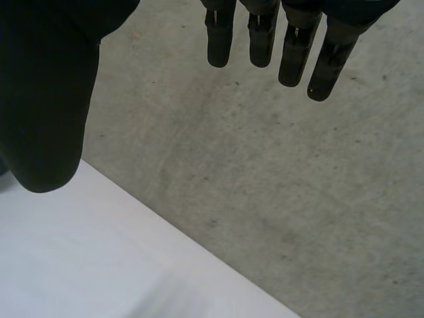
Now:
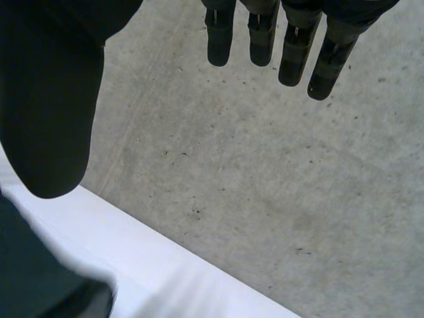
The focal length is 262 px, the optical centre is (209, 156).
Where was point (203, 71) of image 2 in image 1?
[225, 118]
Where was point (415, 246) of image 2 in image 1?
[366, 264]
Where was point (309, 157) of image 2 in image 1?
[297, 192]
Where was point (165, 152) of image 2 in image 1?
[192, 175]
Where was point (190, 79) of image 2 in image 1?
[214, 124]
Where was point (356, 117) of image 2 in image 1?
[335, 167]
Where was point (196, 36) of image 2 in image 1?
[221, 90]
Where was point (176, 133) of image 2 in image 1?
[201, 163]
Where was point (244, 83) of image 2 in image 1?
[255, 131]
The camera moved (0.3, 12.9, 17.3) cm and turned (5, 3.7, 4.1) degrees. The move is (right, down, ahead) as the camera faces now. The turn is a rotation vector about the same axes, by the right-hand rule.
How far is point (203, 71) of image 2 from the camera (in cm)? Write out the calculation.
Match in image 1: (225, 118)
Lens distortion: small
Without the rotation = (225, 118) rotated by (-5, -3.7, -4.1) degrees = (206, 141)
Parallax in y = 141 - 71 = 70 px
Pixels from centre = 141 - 156 = -15 px
Depth = (focal length * move down - pixels from centre * move ahead) / parallax = (262 * 12.9 - (-15) * 17.3) / 70 = (3379.8 - (-259.5)) / 70 = 3639.3 / 70 = 52.0 cm
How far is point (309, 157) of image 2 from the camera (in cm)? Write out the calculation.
Match in image 1: (297, 192)
Lens distortion: small
Without the rotation = (297, 192) rotated by (-5, -3.7, -4.1) degrees = (283, 209)
Parallax in y = 209 - 157 = 52 px
Pixels from centre = 209 - 156 = 53 px
Depth = (focal length * move down - pixels from centre * move ahead) / parallax = (262 * 12.9 - 53 * 17.3) / 52 = (3379.8 - 916.9) / 52 = 2462.9 / 52 = 47.4 cm
